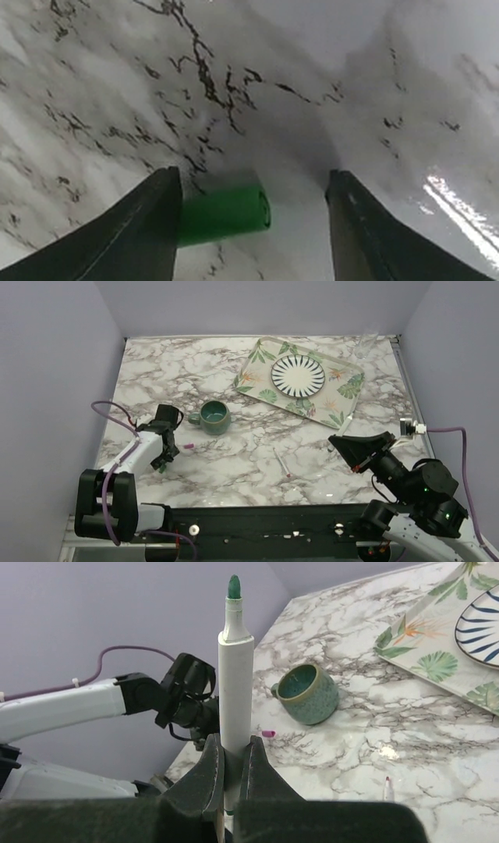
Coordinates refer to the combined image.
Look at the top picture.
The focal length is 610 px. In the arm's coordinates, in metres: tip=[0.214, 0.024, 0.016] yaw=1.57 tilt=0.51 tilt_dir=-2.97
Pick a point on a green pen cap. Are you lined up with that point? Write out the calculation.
Green pen cap: pixel (226, 213)
Spot straight below the gripper: (256, 178)
Error right in the picture ≈ -0.006 m
Error up in the picture ≈ -0.008 m
Picture right, in the arm's axes = (cos(yaw), sin(yaw)) = (cos(1.57), sin(1.57)) = (0.001, 1.000)
Picture up, in the arm's axes = (-sin(yaw), cos(yaw)) = (-1.000, 0.001)
Move = error right × picture right + error up × picture up = -0.006 × (0.001, 1.000) + (-0.008) × (-1.000, 0.001) = (0.008, -0.006) m
Goal = tip + move = (0.214, 0.024) + (0.008, -0.006) = (0.222, 0.018) m
Length of the move = √(0.008² + (-0.006)²) = 0.010 m
Lined up (within 0.02 m)? 0.010 < 0.02, so yes
